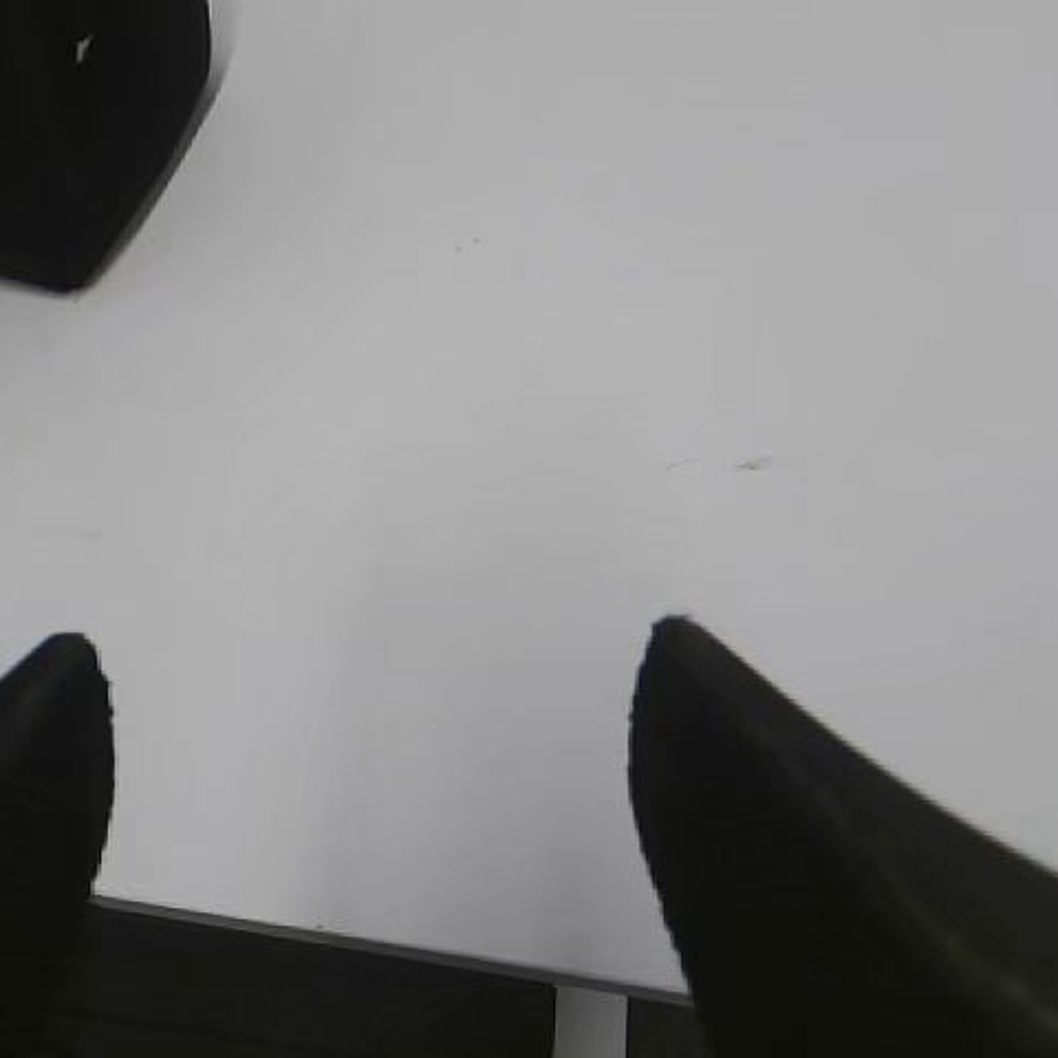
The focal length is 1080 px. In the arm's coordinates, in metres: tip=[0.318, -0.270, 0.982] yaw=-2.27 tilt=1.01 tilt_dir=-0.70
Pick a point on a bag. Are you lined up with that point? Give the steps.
Bag: pixel (7, 157)
Going straight down, the gripper lands at: (361, 1008)
Offset right in the picture ≈ -0.129 m
Offset up in the picture ≈ 0.278 m
Picture right, in the arm's axes = (cos(yaw), sin(yaw)) = (cos(-2.27), sin(-2.27)) = (-0.644, -0.765)
Picture up, in the arm's axes = (-sin(yaw), cos(yaw)) = (0.765, -0.644)
Move = offset right × picture right + offset up × picture up = -0.129 × (-0.644, -0.765) + 0.278 × (0.765, -0.644) = (0.296, -0.080) m
Goal = tip + move = (0.318, -0.270) + (0.296, -0.080) = (0.614, -0.350) m
Length of the move = √(0.296² + (-0.080)²) = 0.307 m
Lined up (within 0.02 m)? 0.307 ≥ 0.02, so no
